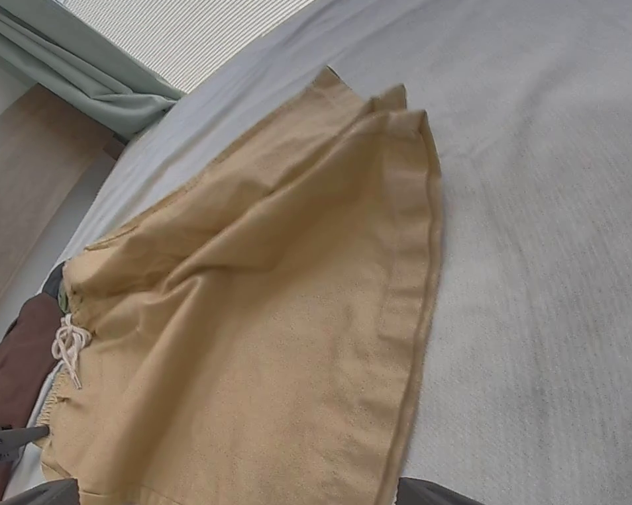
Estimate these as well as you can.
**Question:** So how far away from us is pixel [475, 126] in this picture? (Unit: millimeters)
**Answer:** ~210 millimeters

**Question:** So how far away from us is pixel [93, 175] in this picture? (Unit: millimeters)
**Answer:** ~1134 millimeters

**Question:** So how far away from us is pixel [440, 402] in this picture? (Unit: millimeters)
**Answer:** ~126 millimeters

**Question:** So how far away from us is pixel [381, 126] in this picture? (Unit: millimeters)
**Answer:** ~201 millimeters

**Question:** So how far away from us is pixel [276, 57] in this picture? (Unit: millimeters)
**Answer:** ~651 millimeters

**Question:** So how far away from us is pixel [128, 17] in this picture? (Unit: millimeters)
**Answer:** ~983 millimeters

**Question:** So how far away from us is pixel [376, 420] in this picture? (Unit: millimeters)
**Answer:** ~134 millimeters

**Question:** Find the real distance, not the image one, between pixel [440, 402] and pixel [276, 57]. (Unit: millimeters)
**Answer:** ~698 millimeters

